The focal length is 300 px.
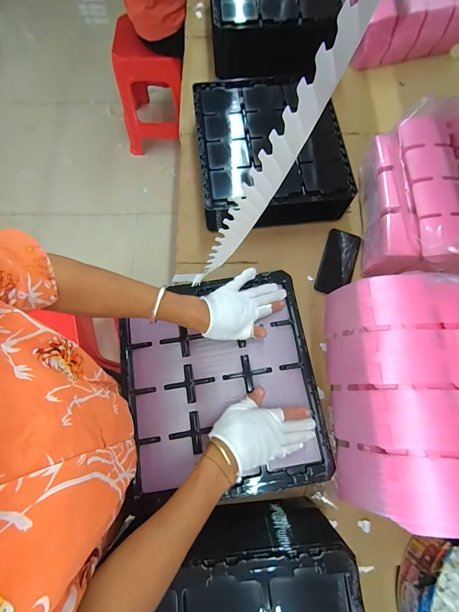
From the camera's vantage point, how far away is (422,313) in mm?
420

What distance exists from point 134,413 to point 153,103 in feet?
6.32

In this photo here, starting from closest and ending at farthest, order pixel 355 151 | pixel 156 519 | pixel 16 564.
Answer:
pixel 16 564
pixel 156 519
pixel 355 151

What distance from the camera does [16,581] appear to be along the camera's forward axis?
0.630 ft

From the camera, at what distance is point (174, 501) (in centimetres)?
36.9

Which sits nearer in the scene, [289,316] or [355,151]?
[289,316]

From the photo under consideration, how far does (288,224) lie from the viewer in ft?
2.42

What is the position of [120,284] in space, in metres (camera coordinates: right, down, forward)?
(-0.150, -0.029, 0.410)

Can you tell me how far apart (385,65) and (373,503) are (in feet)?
3.80

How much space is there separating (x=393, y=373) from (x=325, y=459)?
0.620 feet

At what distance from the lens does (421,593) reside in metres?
0.47

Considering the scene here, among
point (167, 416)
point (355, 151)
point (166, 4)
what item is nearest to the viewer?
point (167, 416)

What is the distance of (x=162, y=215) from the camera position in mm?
1596

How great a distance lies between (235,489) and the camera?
483 mm

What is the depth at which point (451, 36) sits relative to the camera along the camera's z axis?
86.4cm

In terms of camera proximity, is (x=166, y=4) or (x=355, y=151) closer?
(x=355, y=151)

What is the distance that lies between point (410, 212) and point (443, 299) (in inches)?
9.73

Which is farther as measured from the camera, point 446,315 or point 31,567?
point 446,315

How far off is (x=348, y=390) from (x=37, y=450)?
0.39 m

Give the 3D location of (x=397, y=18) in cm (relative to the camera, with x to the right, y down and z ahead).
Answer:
(44.3, -75.6, 78.4)

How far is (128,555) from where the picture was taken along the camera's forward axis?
325 mm

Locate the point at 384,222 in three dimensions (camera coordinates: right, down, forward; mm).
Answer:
(318, -172, 614)

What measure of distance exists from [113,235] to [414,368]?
5.158ft
